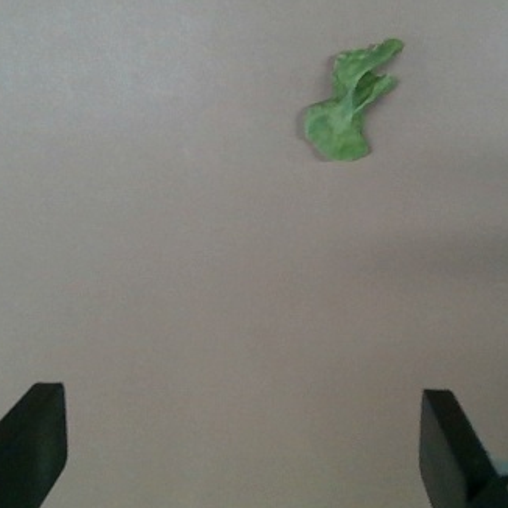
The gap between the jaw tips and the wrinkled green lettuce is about 17.3 inches.
